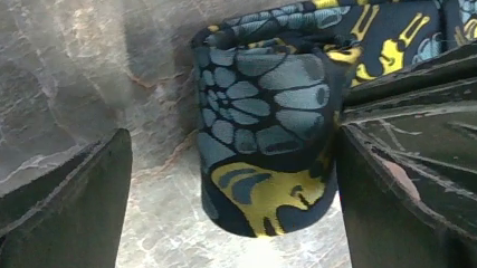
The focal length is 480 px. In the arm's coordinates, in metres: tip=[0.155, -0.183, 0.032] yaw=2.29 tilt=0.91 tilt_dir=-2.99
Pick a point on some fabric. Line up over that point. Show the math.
Fabric: at (280, 58)
Where the gripper would land: (231, 137)
Error right in the picture ≈ 0.003 m
Error up in the picture ≈ 0.026 m
Picture right, in the arm's axes = (cos(yaw), sin(yaw)) = (cos(2.29), sin(2.29)) = (-0.659, 0.752)
Picture up, in the arm's axes = (-sin(yaw), cos(yaw)) = (-0.752, -0.659)
Move = error right * picture right + error up * picture up = 0.003 * (-0.659, 0.752) + 0.026 * (-0.752, -0.659) = (-0.022, -0.015) m
New position = tip + move = (0.155, -0.183) + (-0.022, -0.015) = (0.133, -0.198) m
Length of the move = sqrt((-0.022)^2 + (-0.015)^2) = 0.027 m
Already lined up (within 0.02 m)? 0.027 >= 0.02, so no
